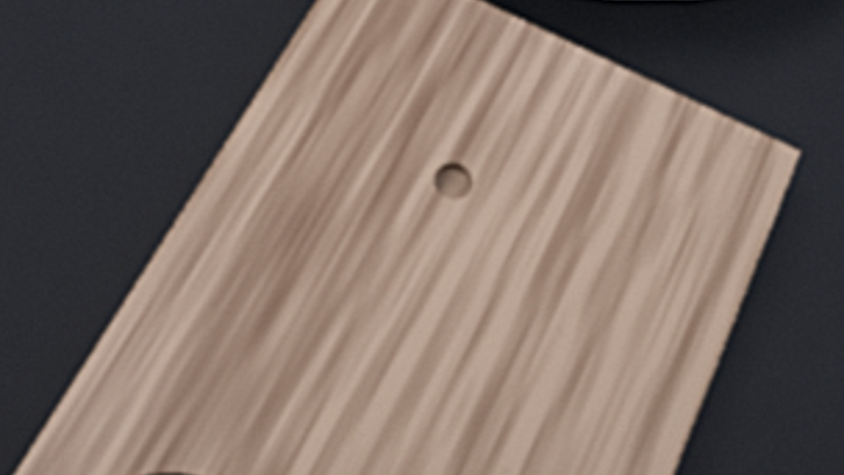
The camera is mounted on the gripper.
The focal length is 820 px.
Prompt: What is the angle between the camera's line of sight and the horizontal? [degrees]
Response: 72

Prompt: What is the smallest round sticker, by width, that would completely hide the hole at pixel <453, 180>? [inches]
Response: 0.3

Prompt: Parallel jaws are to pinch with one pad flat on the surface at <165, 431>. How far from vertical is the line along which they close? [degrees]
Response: 0

